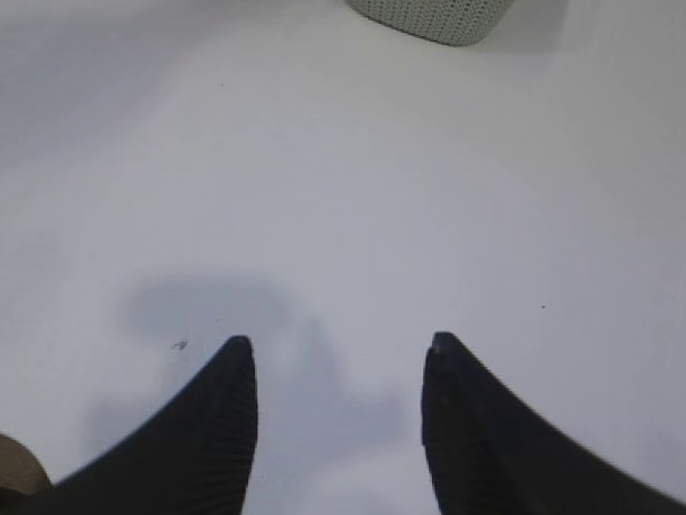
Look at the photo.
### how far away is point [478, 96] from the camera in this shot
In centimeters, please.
Around 42.7cm

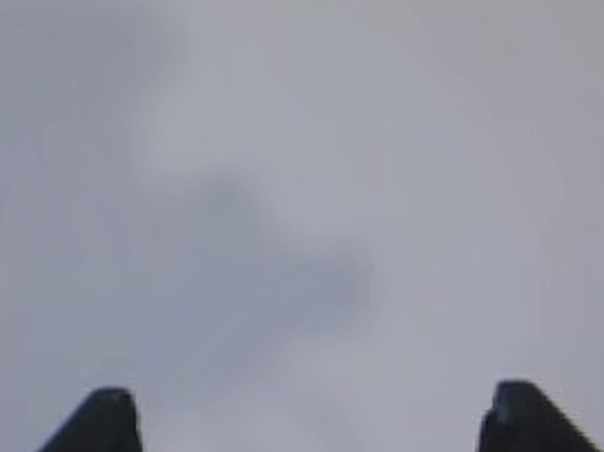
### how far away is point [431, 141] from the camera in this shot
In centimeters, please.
Around 38.2cm

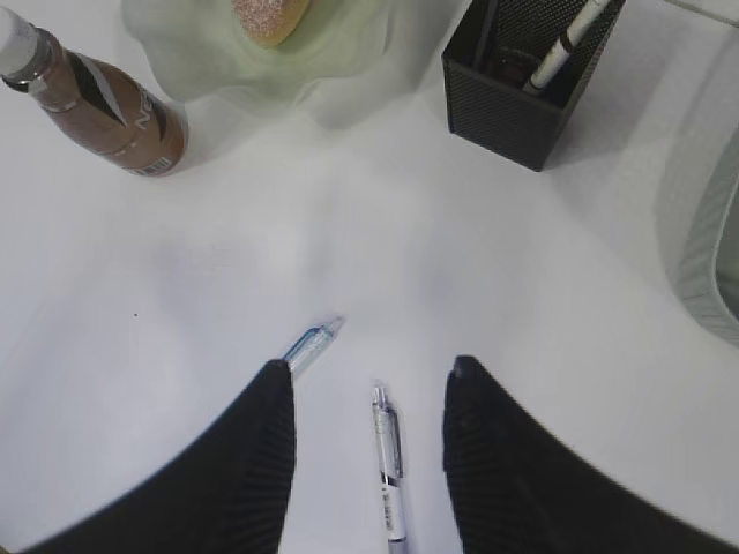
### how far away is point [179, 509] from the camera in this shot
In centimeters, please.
Around 6.9cm

